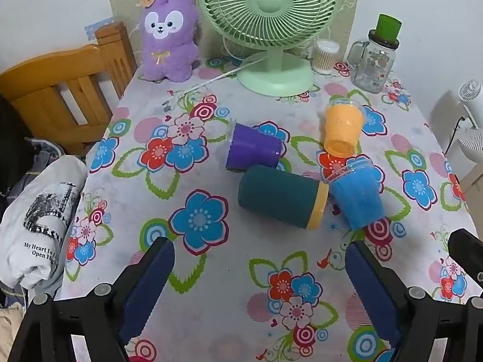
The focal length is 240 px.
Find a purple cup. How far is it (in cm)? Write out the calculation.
Pixel: (254, 148)
Opposite edges: (230, 145), (281, 157)
Apparent size = sqrt((281 - 230)^2 + (157 - 145)^2) = 52 px
True size: about 7.4 cm
Distance from the camera = focal length * true size / apparent size = 240 * 7.4 / 52 = 34.2 cm
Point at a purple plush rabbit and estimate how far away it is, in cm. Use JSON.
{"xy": [169, 34], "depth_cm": 42.5}
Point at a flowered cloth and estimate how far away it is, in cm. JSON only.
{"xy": [217, 294], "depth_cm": 27.5}
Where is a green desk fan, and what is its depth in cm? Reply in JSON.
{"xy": [270, 4], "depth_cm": 28.9}
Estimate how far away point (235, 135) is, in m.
0.330
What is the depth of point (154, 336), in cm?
23.4
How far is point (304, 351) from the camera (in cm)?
23.4
